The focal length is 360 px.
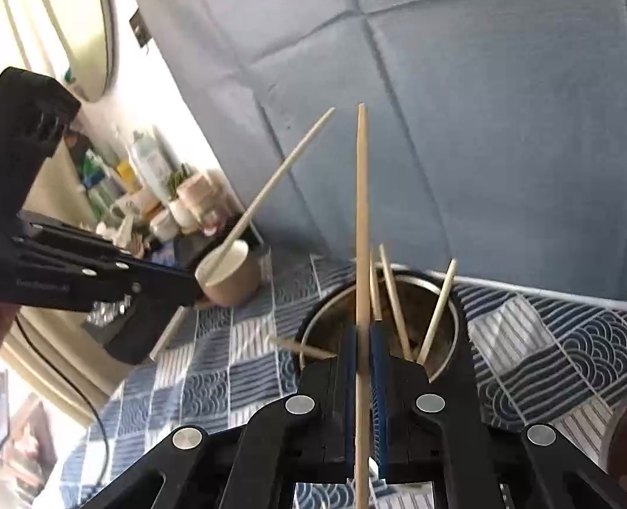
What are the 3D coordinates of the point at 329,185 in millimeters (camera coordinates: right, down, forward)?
(19, -84, 435)

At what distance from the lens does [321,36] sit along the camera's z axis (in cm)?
29.0

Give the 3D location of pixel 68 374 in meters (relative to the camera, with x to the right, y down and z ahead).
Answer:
(-0.814, 0.391, 0.939)

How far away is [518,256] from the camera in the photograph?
324 mm

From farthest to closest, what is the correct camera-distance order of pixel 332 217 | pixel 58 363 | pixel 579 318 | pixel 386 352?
pixel 58 363 > pixel 332 217 > pixel 579 318 > pixel 386 352

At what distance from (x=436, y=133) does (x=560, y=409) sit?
0.885 ft

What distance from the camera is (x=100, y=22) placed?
18.69 inches

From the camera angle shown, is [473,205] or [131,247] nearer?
[473,205]

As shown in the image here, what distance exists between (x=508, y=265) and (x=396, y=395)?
1.035ft

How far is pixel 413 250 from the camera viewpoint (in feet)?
1.388

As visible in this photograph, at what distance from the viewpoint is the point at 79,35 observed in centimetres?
59.0

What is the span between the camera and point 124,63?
0.563m

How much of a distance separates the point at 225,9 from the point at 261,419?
413 mm

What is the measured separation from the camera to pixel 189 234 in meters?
0.681

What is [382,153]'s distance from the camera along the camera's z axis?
34.7cm

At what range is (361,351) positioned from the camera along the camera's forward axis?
0.118m

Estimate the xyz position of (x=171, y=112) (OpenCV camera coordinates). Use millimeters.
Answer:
(-256, -246, 572)

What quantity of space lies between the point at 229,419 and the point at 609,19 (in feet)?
1.693

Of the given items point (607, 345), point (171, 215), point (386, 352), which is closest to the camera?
point (386, 352)

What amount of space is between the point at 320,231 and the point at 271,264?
0.125 metres

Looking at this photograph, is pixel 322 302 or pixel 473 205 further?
pixel 473 205

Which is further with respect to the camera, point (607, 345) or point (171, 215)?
point (171, 215)

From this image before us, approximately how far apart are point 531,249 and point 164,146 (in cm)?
67.9
